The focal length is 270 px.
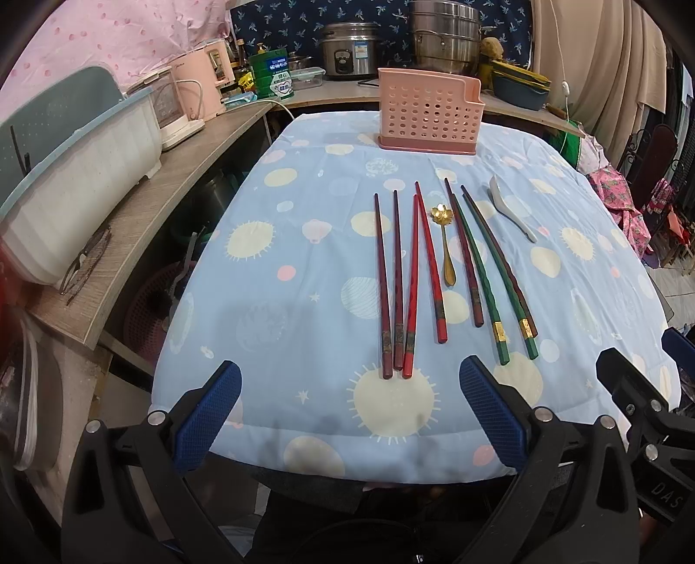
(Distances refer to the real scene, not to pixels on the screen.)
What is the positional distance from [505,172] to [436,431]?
0.42m

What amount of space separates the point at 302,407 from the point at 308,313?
0.280 feet

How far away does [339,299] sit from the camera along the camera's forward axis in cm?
24.7

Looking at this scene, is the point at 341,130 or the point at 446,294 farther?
the point at 341,130

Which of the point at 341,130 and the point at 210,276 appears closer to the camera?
the point at 210,276

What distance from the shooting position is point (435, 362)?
0.20 meters

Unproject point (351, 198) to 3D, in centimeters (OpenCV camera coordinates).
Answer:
(0.4, -10.9, 33.8)

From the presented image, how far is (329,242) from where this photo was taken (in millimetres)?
291

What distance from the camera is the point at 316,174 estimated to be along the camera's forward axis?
380mm

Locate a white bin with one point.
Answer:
(74, 195)

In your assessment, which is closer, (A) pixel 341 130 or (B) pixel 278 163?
(B) pixel 278 163

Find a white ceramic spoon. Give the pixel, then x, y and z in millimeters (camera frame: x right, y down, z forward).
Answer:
(499, 200), at (207, -111, 313)

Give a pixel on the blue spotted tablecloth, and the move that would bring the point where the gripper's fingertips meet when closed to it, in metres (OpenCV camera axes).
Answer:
(304,243), offset (-0.048, -0.077, 0.162)

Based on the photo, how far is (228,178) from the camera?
0.66 metres

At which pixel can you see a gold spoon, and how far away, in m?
(445, 243), 0.282 m

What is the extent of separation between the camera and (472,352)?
20.4 centimetres

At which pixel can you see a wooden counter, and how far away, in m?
(143, 208), 0.314 m

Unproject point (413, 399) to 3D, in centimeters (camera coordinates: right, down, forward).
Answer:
(5.0, 9.0, 18.6)

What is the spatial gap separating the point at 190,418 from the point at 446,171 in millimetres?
427

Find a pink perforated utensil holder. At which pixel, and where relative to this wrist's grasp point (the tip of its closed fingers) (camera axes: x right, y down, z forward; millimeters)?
(428,113), offset (133, -313, 234)

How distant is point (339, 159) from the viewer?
0.40 metres

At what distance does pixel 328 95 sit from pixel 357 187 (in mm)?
554

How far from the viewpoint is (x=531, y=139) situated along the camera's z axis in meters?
0.50
